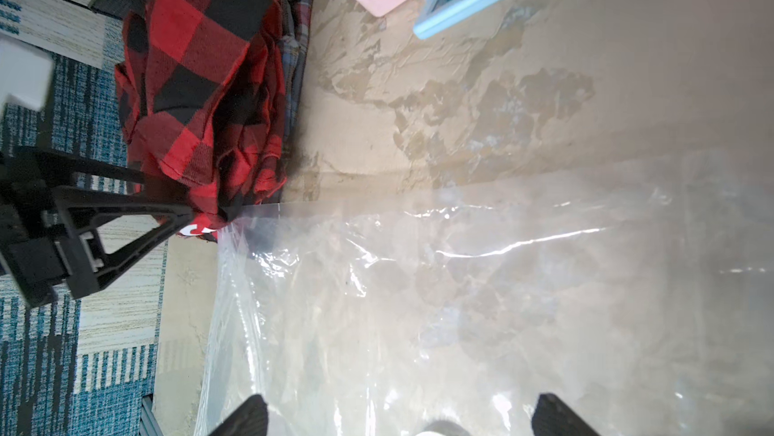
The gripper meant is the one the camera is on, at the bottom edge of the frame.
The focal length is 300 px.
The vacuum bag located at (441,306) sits 11.0 cm from the gripper's fingertips.
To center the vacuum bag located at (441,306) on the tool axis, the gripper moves 2.6 cm to the right and 3.5 cm down.
